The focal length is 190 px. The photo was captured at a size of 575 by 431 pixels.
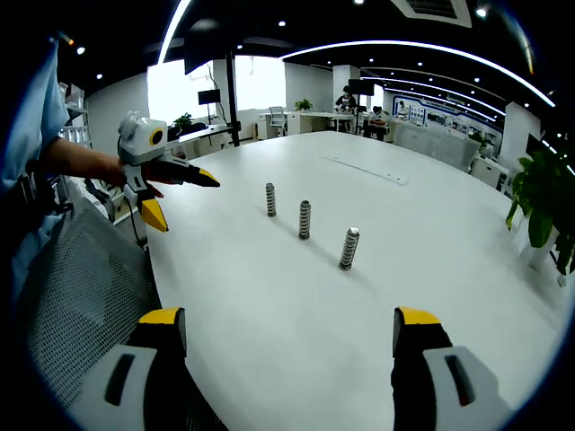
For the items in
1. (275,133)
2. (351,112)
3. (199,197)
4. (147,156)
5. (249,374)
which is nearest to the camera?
(249,374)

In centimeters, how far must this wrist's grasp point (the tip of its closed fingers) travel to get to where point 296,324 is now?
6.0

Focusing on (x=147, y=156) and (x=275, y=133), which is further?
(x=275, y=133)

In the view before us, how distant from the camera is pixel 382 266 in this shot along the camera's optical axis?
22.7 cm

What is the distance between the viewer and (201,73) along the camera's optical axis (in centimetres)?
297.0

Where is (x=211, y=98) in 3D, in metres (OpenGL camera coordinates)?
(-1.715, 2.687, -3.195)

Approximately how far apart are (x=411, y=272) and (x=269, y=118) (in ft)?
15.450

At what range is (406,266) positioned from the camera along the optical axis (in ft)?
0.733

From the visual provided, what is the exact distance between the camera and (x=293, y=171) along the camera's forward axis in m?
0.518

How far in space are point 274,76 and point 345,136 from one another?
4.584 metres

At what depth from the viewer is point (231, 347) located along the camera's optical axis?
5.77 inches

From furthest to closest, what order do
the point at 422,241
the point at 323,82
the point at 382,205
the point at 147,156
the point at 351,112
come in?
the point at 323,82, the point at 351,112, the point at 382,205, the point at 422,241, the point at 147,156

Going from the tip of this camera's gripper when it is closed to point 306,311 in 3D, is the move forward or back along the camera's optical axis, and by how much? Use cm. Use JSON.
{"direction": "forward", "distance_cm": 5.7}

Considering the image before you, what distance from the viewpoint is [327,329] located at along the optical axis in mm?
163

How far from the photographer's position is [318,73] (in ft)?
15.094

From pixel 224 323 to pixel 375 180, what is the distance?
47.6 centimetres

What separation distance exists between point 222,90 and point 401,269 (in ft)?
16.287

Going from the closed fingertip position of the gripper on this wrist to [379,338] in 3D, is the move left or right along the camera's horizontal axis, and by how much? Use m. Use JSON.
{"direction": "right", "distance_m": 0.084}

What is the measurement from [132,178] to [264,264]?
21.2 centimetres

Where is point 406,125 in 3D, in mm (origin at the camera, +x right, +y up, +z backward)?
(681, 574, -858)

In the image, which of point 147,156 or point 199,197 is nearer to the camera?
point 147,156

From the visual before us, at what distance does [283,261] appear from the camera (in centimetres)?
24.2

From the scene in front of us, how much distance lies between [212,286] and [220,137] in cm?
296.0

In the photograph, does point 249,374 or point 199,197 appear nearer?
point 249,374

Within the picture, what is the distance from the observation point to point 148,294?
198 mm

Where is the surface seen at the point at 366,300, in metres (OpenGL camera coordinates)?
(0.084, -0.087, -0.188)

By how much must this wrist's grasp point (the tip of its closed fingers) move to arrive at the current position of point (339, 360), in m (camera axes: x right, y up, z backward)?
(0.040, -0.064, -0.010)
